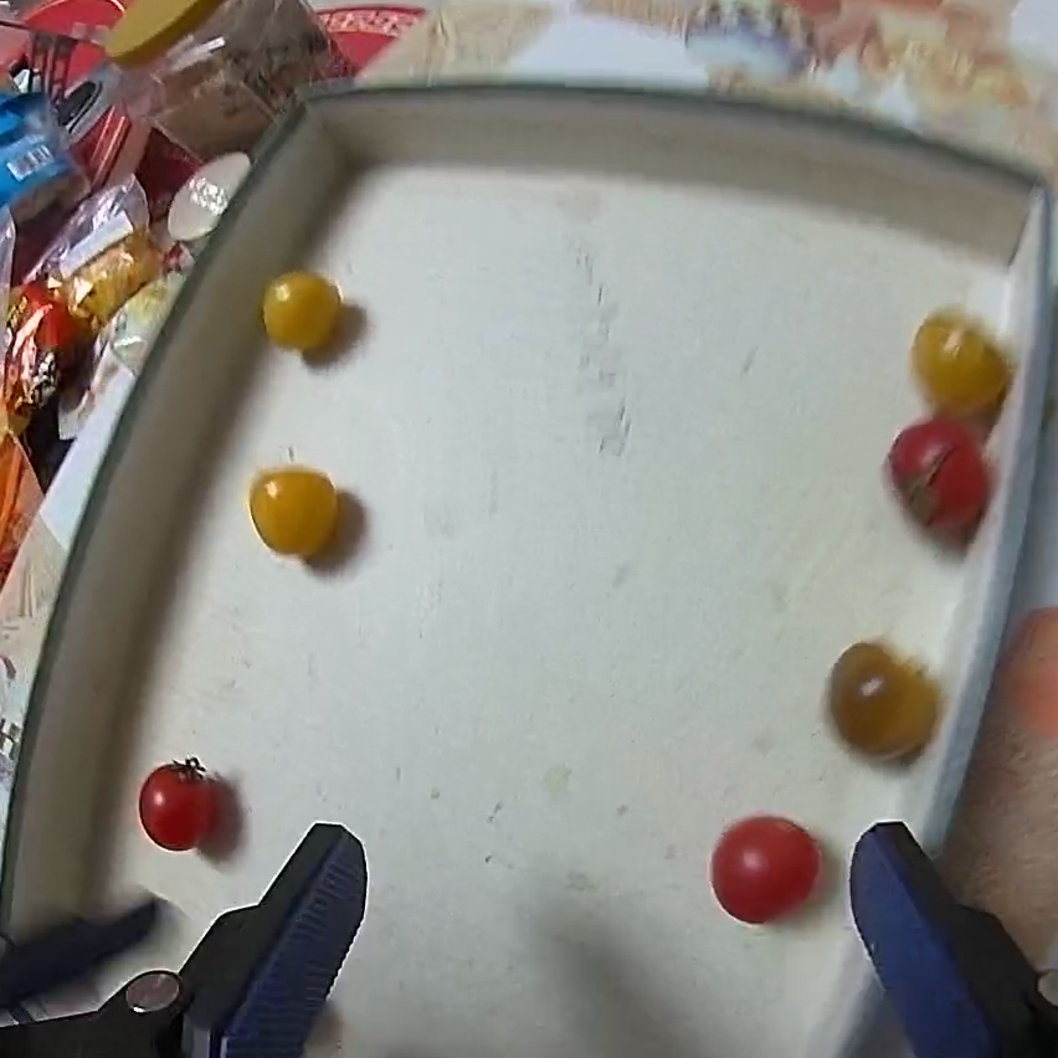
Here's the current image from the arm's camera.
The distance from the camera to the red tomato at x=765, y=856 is 140 mm.
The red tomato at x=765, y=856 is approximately 21 mm in width.
